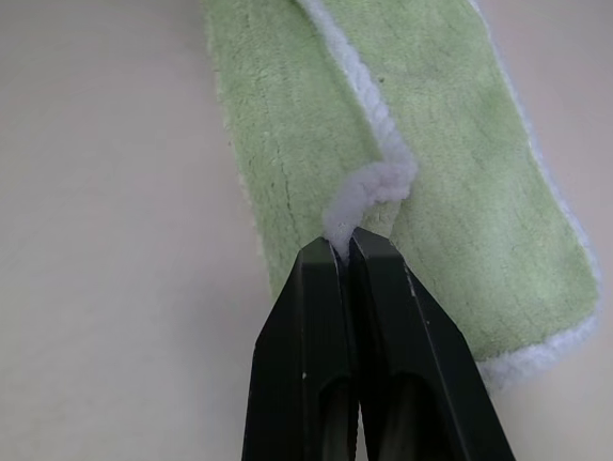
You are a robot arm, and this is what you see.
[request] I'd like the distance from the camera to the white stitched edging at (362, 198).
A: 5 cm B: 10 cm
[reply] B
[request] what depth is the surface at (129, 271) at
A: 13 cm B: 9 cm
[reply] A
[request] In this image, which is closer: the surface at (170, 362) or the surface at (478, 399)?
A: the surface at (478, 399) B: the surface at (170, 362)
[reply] A
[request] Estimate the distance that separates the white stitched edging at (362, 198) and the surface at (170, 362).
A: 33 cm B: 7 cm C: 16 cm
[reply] B
